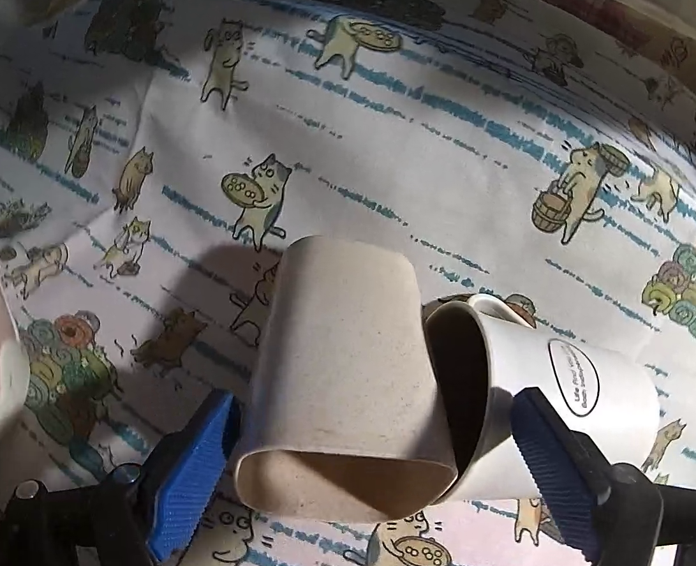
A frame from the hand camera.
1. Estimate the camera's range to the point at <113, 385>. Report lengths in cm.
15.4 cm
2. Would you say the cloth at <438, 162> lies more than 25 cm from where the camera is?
nope
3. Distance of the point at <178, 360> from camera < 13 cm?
nope
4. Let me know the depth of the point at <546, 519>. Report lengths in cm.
15.6 cm
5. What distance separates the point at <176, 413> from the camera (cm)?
15.5 cm
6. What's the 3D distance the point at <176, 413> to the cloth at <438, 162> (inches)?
6.6 in
